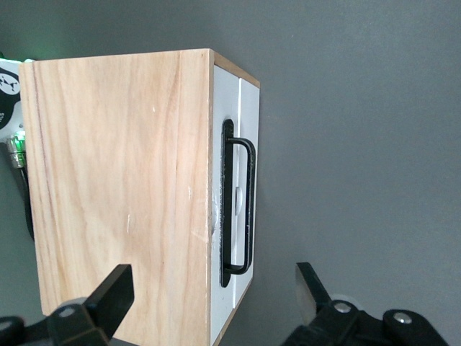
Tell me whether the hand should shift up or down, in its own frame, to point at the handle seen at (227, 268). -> down
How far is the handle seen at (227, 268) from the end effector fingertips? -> 18.8 cm
